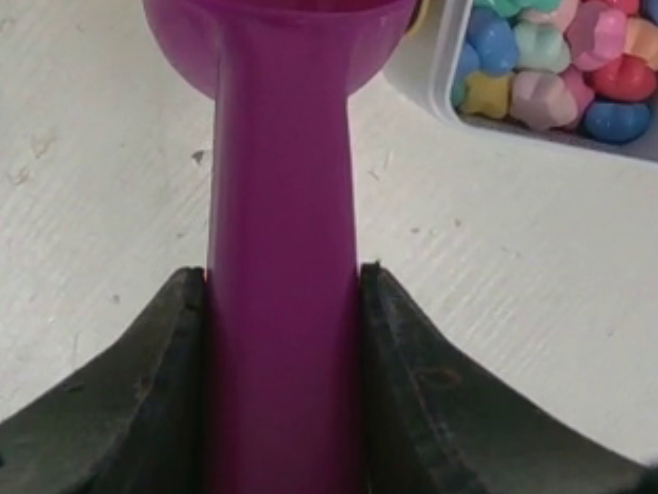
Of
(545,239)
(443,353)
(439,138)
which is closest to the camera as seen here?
(443,353)

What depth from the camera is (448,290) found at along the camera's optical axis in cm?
35.6

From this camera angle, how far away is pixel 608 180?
35.3 centimetres

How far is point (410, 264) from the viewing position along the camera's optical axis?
348 millimetres

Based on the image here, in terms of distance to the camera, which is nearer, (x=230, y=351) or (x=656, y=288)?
(x=230, y=351)

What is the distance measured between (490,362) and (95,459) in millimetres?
309

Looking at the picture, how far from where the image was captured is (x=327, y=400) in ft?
0.392

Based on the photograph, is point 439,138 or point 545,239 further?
point 545,239

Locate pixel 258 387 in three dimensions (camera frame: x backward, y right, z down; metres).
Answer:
(-0.118, -0.009, 0.018)

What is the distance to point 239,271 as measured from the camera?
12.3 centimetres

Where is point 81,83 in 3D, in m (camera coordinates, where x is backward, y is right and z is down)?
(-0.300, -0.083, -0.055)

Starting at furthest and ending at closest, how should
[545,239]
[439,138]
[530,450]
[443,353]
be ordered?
[545,239] > [439,138] > [443,353] > [530,450]

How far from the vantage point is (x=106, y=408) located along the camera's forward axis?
3.47 inches

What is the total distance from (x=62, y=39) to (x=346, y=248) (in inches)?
7.93

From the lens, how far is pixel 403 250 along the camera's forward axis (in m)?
0.346

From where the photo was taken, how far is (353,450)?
0.390 feet

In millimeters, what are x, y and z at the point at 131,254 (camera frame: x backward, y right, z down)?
(-325, -71, 2)

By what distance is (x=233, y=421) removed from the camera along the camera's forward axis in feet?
0.384

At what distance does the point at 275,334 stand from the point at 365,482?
0.022 meters

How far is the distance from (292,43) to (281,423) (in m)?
0.057

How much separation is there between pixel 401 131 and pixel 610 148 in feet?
0.240

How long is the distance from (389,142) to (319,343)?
215mm
